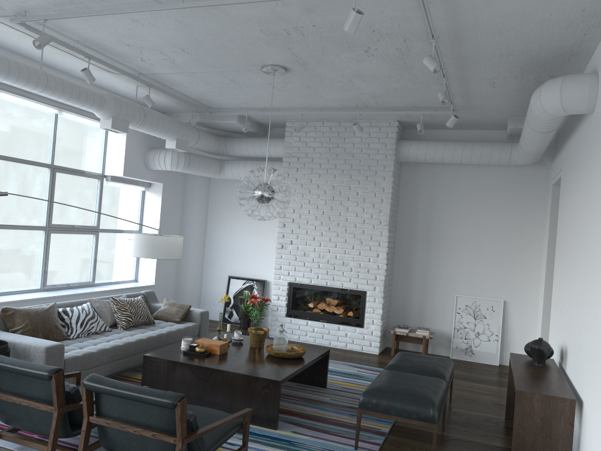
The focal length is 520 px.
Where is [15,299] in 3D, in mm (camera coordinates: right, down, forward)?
(-3134, 817, 5725)

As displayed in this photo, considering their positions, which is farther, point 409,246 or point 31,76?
point 409,246

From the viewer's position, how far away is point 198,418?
11.3ft

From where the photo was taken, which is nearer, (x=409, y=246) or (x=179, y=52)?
(x=179, y=52)

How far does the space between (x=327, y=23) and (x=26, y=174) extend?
73.4 ft

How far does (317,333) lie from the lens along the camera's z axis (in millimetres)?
7444

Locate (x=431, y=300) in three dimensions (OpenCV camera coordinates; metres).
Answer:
(1.88, 1.08, 7.48)

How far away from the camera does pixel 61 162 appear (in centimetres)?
2506

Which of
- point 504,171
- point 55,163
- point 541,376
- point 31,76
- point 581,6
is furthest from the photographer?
point 55,163

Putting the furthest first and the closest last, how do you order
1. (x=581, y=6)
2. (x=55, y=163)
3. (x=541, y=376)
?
(x=55, y=163), (x=541, y=376), (x=581, y=6)

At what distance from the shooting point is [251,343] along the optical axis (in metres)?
5.21

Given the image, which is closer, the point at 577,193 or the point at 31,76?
the point at 577,193

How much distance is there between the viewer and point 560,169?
5.86 metres

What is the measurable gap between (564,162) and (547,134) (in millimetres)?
791

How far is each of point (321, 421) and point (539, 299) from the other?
4045mm

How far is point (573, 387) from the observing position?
3960 millimetres

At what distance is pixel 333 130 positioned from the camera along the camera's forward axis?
24.5 ft

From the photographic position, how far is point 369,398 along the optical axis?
152 inches

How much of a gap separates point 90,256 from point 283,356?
24624 mm

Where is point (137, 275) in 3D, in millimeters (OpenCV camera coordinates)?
(-2564, 787, 8165)

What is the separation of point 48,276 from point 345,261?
20891 millimetres

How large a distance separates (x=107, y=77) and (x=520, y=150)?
16.3 feet

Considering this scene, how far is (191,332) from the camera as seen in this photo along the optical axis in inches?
239
